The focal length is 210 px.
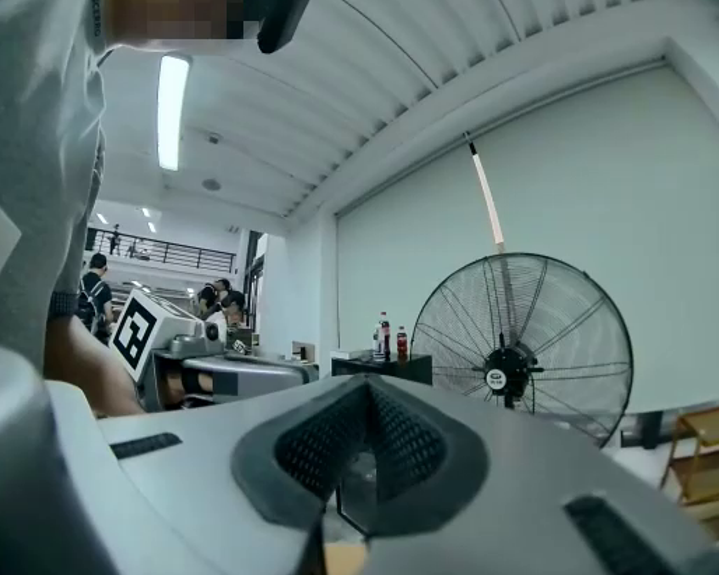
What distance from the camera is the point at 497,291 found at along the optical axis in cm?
60.6

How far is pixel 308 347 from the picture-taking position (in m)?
1.994

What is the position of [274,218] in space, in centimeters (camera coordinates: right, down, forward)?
(-106.5, -84.4, 246.3)

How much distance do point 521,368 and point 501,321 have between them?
16.1cm

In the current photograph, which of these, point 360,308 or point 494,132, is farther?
point 360,308

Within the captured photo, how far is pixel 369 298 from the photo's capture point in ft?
5.785

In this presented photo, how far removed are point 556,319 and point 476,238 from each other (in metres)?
0.867

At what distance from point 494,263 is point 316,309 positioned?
164.3 cm

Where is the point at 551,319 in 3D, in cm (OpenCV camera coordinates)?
(52.3, 9.8, 45.2)

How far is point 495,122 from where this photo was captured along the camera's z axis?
1028 mm

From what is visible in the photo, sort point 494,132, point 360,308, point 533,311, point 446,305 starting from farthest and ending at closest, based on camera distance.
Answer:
point 360,308 > point 494,132 > point 446,305 > point 533,311

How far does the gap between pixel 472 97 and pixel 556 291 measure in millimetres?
1315

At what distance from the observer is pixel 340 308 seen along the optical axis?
201.1 cm

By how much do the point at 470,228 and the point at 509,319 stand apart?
0.831m

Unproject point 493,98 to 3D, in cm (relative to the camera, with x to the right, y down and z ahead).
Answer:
(84.1, -118.4, 88.8)

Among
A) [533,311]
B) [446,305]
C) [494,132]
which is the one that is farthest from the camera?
[494,132]

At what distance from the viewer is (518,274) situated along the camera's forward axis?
1.751 feet

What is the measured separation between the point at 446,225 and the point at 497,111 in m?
0.889

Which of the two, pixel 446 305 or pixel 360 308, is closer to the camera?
pixel 446 305

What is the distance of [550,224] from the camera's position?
2.744ft

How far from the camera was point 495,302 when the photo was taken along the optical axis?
0.616 m

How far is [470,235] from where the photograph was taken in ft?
3.972

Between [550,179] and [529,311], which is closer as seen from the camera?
[529,311]
